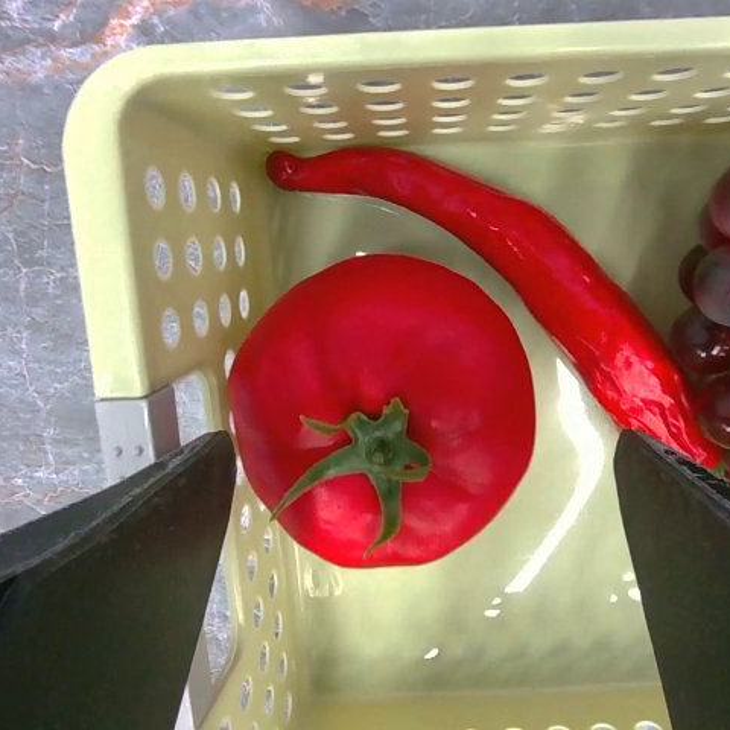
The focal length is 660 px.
The distance from the camera to the red tomato is 6 inches.
The distance from the camera to the basket is 7 inches.
From the image, the width of the red tomato is estimated at 3 inches.
The segment joining the basket at (595, 114) and the red tomato at (380, 358) has a length of 3 inches.
